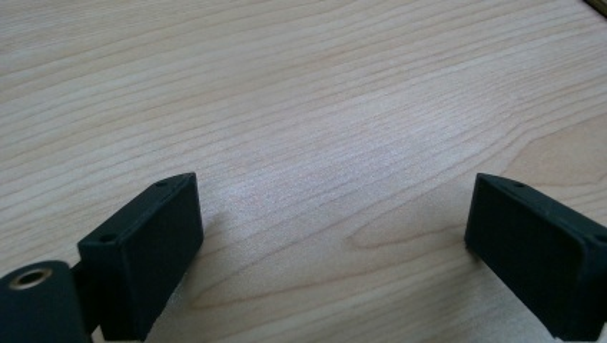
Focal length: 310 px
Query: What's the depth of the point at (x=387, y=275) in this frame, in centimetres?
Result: approx. 9.9 centimetres
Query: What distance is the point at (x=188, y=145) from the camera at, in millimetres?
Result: approx. 120 millimetres
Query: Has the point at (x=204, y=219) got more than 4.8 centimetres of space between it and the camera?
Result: yes
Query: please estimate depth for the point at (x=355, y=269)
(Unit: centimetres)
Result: approx. 10.0 centimetres
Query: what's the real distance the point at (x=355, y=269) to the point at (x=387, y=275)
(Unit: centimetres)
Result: approx. 1.0 centimetres
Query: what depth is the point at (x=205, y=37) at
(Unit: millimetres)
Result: approx. 145 millimetres
